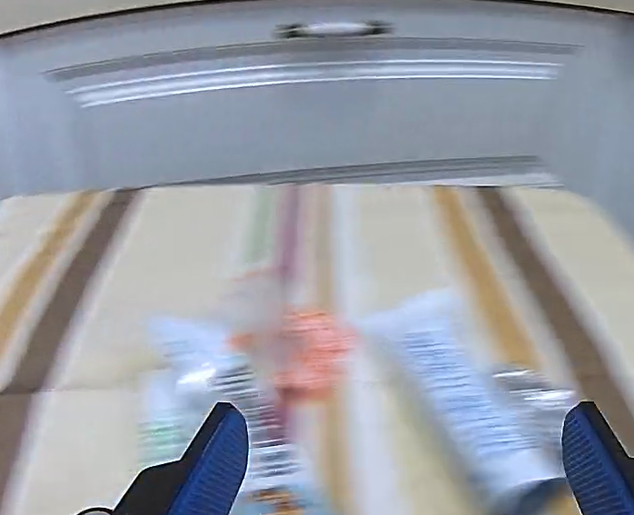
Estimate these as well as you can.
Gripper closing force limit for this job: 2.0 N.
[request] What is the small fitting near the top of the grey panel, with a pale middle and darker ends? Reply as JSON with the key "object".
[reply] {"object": "handle"}
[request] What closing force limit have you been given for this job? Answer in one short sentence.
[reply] The closing force limit is 2.0 N.
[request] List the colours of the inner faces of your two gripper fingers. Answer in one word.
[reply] Blue
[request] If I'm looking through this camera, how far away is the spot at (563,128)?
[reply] 28.1 in
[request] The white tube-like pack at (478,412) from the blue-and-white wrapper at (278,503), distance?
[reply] 3.3 in
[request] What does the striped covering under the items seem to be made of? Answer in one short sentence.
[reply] It seems to be made of fabric.
